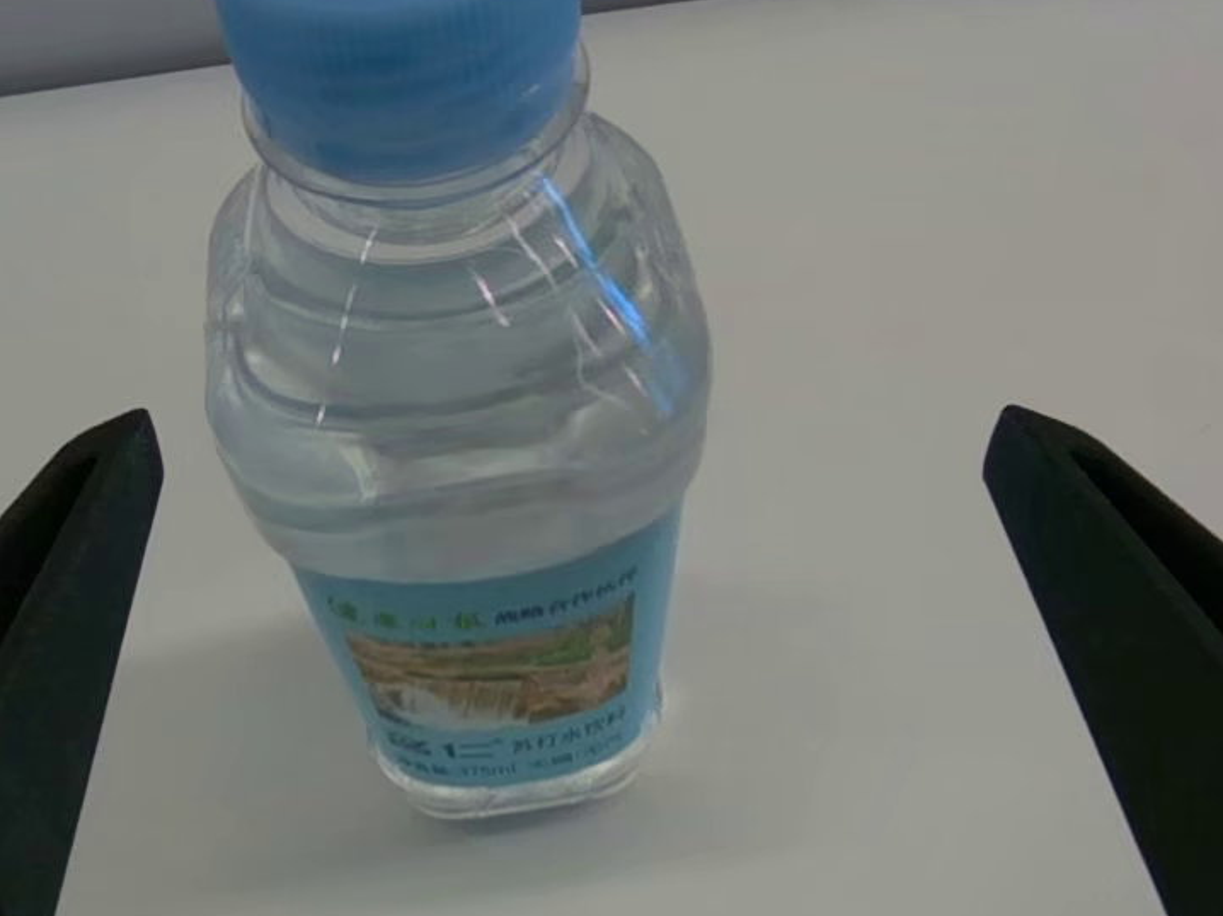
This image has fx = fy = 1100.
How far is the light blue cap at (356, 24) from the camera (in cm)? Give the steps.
Physical size ≈ 3.0 cm
Opposite edges: (222, 24), (578, 24)
Size in pixels = 578 - 222 = 356 px
Depth = focal length × physical size / size in pixels = 1100 × 3.0 / 356 = 9.3 cm
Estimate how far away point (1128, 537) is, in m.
0.098
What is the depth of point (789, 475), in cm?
26.4
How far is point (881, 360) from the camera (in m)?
0.282
